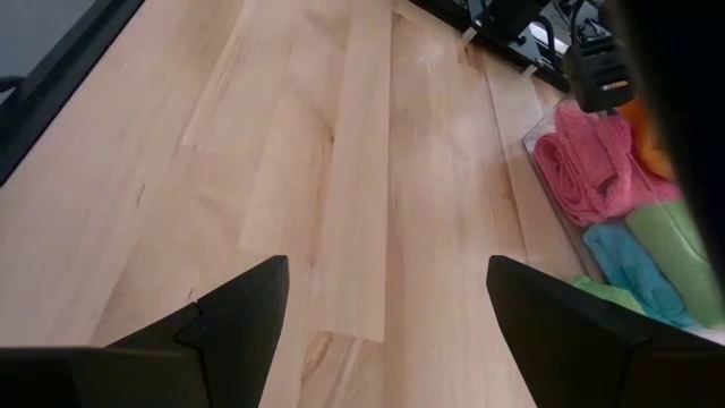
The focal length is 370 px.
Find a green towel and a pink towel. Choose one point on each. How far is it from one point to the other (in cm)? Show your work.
Green towel: pixel (620, 294), depth ≈ 29.6 cm
Pink towel: pixel (600, 186), depth ≈ 32.5 cm
Difference in the image plane ≈ 8.9 cm
Depth difference = 32.5 − 29.6 = 2.9 cm
Total distance = √(difference in the image plane² + depth difference²) = √(8.9² + 2.9²) = 9.4 cm
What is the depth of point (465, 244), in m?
0.281
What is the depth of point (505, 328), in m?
0.097
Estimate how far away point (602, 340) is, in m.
0.065
